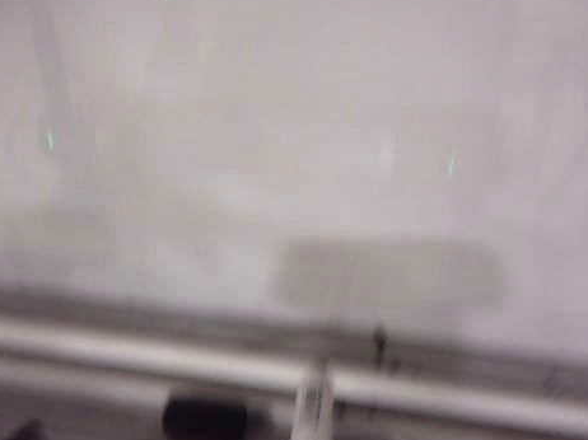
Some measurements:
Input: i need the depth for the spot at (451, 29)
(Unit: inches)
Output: About 7.1 in.
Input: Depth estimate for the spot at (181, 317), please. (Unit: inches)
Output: About 9.8 in.
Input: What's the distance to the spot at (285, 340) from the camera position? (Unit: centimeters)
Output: About 24.2 cm.
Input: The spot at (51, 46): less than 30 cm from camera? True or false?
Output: True.
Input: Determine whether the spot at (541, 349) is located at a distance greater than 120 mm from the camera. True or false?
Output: True.
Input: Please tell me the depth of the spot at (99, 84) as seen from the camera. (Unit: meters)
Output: About 0.209 m.
